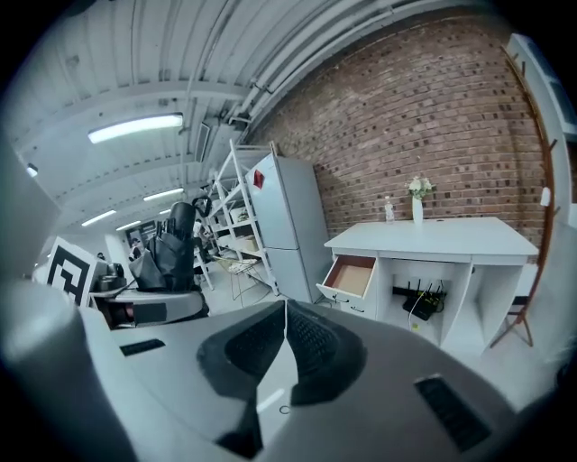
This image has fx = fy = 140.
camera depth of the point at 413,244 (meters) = 0.54
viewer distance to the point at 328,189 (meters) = 1.38
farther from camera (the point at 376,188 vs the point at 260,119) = point at 260,119
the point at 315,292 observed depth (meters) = 1.33
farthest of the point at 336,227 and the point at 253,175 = point at 336,227
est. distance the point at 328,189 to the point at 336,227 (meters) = 0.43
